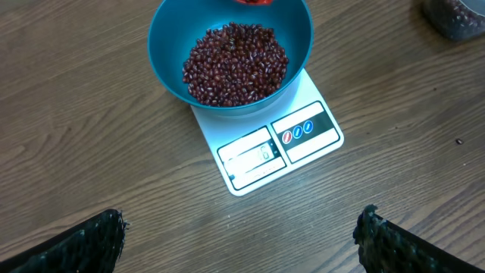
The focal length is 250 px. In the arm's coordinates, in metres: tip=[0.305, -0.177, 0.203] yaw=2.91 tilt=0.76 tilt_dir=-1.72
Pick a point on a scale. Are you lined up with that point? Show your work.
Scale: pixel (267, 141)
Spot straight below the gripper: (254, 218)
Error right in the image ~ 0.016 m
Error up in the image ~ 0.089 m
Image right, in the arm's axes = (cos(yaw), sin(yaw)) = (cos(2.91), sin(2.91)) = (-0.973, 0.230)
Image up, in the arm's axes = (-sin(yaw), cos(yaw)) = (-0.230, -0.973)
Move = error right * image right + error up * image up = 0.016 * (-0.973, 0.230) + 0.089 * (-0.230, -0.973) = (-0.036, -0.083) m
Target = tip + move = (0.305, -0.177) + (-0.036, -0.083) = (0.269, -0.260) m
Length of the move = sqrt((-0.036)**2 + (-0.083)**2) = 0.090 m
Lined up (within 0.02 m)? 0.090 >= 0.02, so no
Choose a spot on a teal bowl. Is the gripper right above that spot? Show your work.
Teal bowl: pixel (184, 18)
Spot straight below the gripper: (254, 218)
Error right in the image ~ -0.079 m
Error up in the image ~ 0.223 m
Image right, in the arm's axes = (cos(yaw), sin(yaw)) = (cos(2.91), sin(2.91)) = (-0.973, 0.230)
Image up, in the arm's axes = (-sin(yaw), cos(yaw)) = (-0.230, -0.973)
Move = error right * image right + error up * image up = -0.079 * (-0.973, 0.230) + 0.223 * (-0.230, -0.973) = (0.026, -0.235) m
Target = tip + move = (0.305, -0.177) + (0.026, -0.235) = (0.331, -0.412) m
Length of the move = sqrt(0.026**2 + (-0.235)**2) = 0.236 m
Lined up (within 0.02 m)? 0.236 >= 0.02, so no
